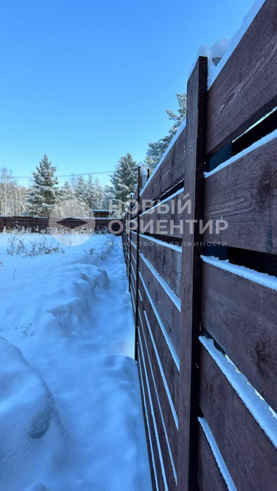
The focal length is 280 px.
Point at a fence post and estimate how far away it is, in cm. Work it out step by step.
Position in the image: (192, 277)
Edges: (185, 487), (199, 59)
Apparent size = sqrt((199 - 185)^2 + (487 - 59)^2) = 428 px
True size: about 120.5 cm
Distance from the camera = focal length * true size / apparent size = 280 * 120.5 / 428 = 78.8 cm
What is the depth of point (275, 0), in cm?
49.6
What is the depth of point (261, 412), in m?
0.512
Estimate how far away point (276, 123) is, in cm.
61.7
